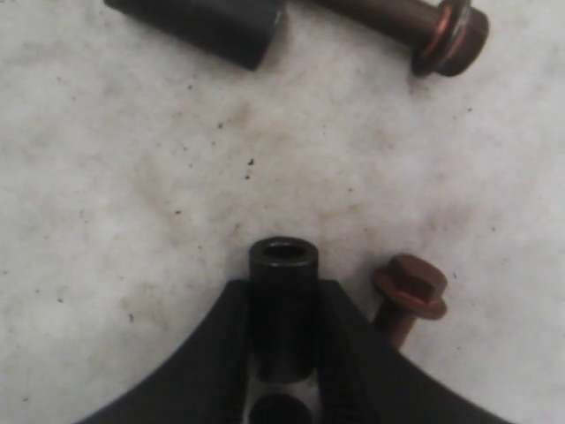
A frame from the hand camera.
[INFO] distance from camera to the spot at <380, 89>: 11.0 cm
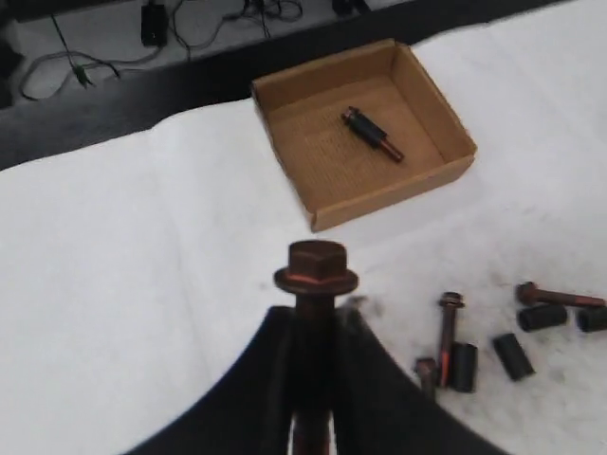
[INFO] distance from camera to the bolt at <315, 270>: 10.1 cm
